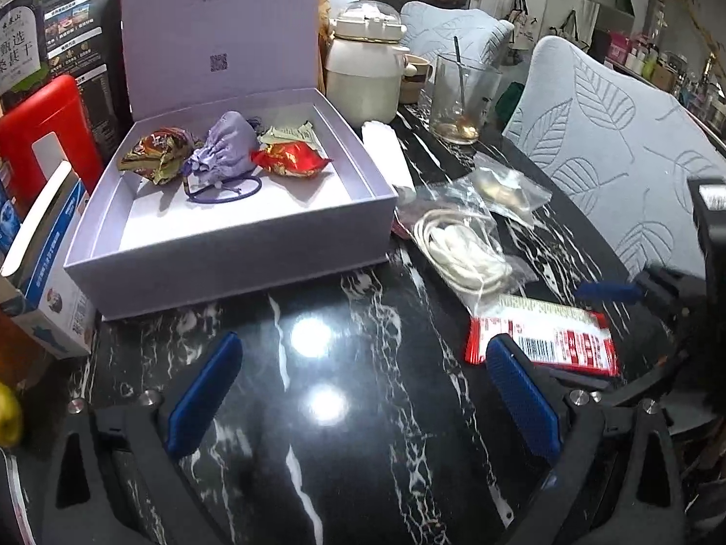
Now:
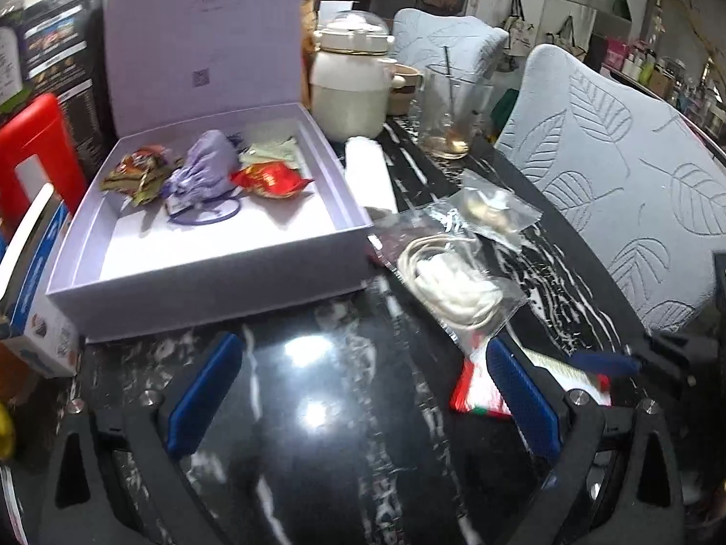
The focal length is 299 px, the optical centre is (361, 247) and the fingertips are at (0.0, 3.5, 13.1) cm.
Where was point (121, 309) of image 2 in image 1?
[143, 280]
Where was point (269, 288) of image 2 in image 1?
[296, 257]
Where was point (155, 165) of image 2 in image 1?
[175, 146]
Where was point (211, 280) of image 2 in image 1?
[235, 251]
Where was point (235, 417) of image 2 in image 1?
[262, 388]
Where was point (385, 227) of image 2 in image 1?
[404, 203]
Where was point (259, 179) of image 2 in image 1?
[280, 158]
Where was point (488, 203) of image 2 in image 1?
[501, 183]
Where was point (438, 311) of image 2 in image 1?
[447, 274]
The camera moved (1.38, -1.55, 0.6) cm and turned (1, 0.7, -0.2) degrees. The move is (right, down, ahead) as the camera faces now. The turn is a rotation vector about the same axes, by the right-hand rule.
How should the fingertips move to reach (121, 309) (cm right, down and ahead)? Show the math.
In image 1: (143, 280)
Lens distortion: too large to triangulate
Depth by eye ≈ 13.8 cm
Right of the camera ≈ -14.8 cm
Down from the camera ≈ 3.8 cm
From the fingertips = (right, down, depth) − fingertips = (-14.8, 3.8, 13.8) − (0.0, 3.5, 13.1) = (-14.8, 0.3, 0.7) cm
Between the fingers? no
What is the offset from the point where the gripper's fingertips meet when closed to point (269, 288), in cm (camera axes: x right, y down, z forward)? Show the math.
In image 1: (296, 257)
Lens distortion: small
With the camera's turn undone = (296, 257) rotated by (-1, -0.7, 0.2) degrees = (292, 262)
Disparity in y = 262 − 288 = -26 px
Pixels from centre = 262 − 247 = 15 px
Depth = (focal length × move down − pixels from centre × move ahead) ÷ disparity = (299 × (-1.55) − 15 × 0.6) ÷ (-26) = (-463.45 − 9) ÷ (-26) = -472.45 ÷ (-26) = 18.2 cm
Right of the camera ≈ -5.8 cm
Down from the camera ≈ 2.6 cm
From the fingertips = (right, down, depth) − fingertips = (-5.8, 2.6, 18.2) − (0.0, 3.5, 13.1) = (-5.8, -0.9, 5.1) cm
Between the fingers? no
